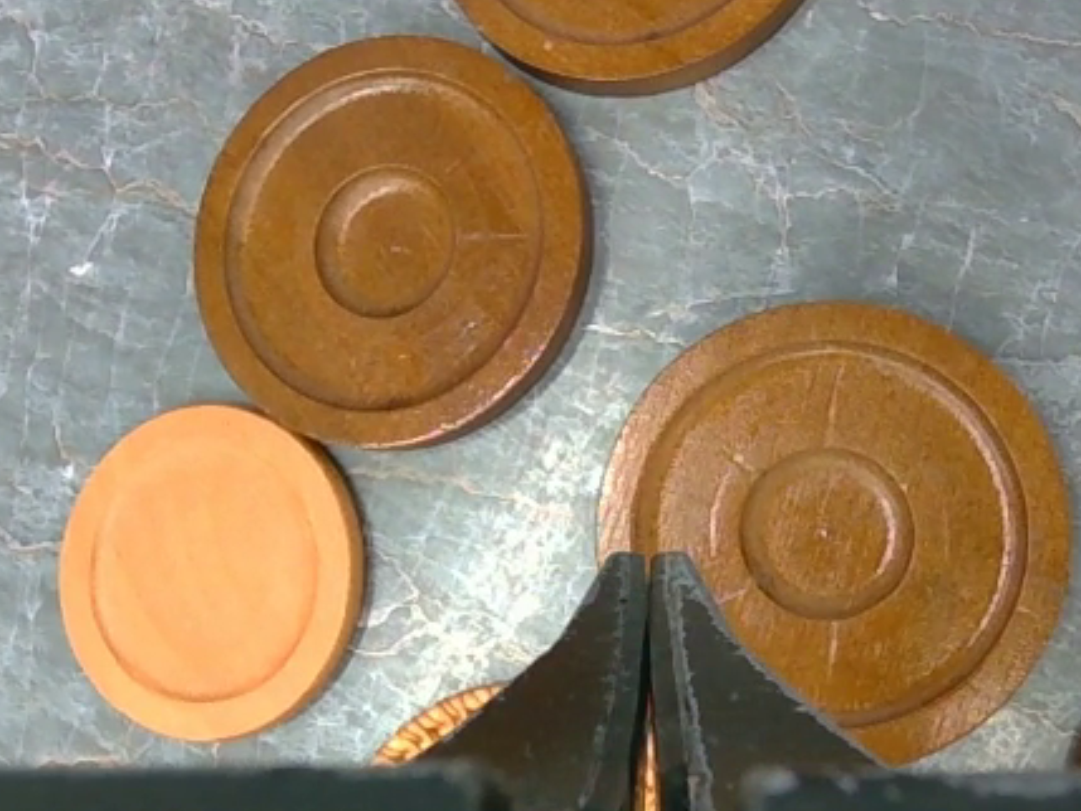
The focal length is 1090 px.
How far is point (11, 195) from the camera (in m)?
0.321
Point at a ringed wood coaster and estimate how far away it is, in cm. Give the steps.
Pixel: (832, 457)
Opposite edges: (671, 363), (1044, 642)
Size in the image = sqrt((1044 - 671)^2 + (642 - 363)^2) = 466 px
Physical size ≈ 10.7 cm
Distance = focal length * physical size / size in the image = 1090 * 10.7 / 466 = 25.0 cm
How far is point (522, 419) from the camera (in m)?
0.282
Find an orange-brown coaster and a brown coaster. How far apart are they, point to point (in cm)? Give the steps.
Orange-brown coaster: pixel (207, 570), depth ≈ 29.1 cm
Brown coaster: pixel (394, 217), depth ≈ 28.7 cm
Gap in the image plane ≈ 10.7 cm
Depth gap = 29.1 - 28.7 = 0.4 cm
Straight-line distance = sqrt(gap in the image plane^2 + depth gap^2) = sqrt(10.7^2 + 0.4^2) = 10.7 cm
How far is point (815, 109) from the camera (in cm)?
27.3
